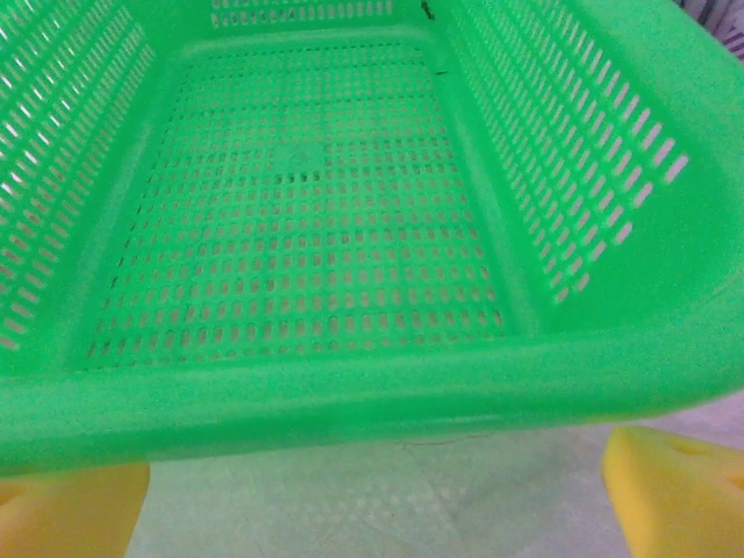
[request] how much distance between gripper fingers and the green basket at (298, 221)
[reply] about 0.153 m
